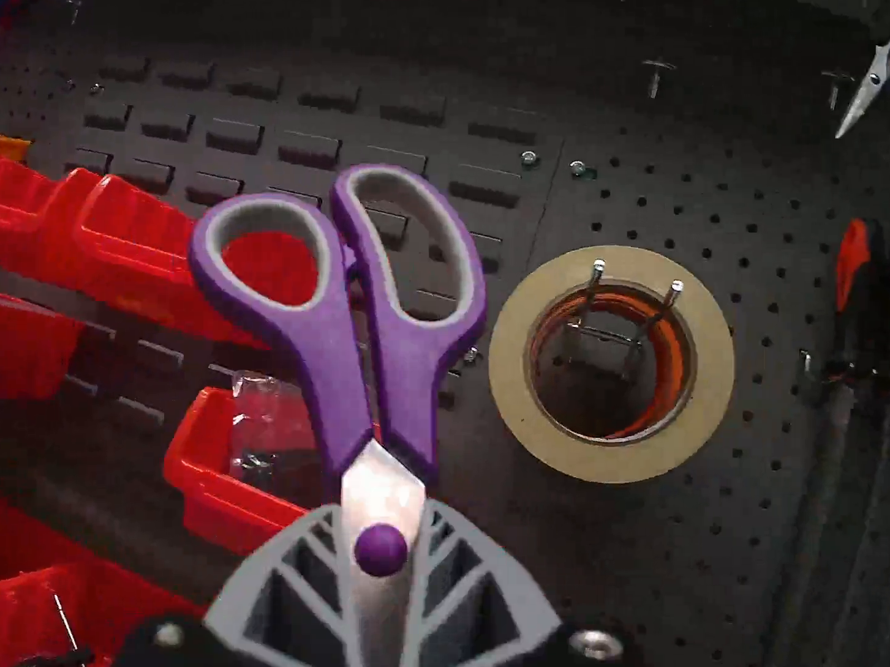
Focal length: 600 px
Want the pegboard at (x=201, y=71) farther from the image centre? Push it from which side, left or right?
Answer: right
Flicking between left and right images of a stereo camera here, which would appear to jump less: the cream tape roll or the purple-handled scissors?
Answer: the cream tape roll
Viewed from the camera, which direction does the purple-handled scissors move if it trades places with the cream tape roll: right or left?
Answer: right
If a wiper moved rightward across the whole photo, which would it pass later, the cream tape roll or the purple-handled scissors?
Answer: the cream tape roll
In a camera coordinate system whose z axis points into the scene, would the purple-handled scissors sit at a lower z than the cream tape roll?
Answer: yes
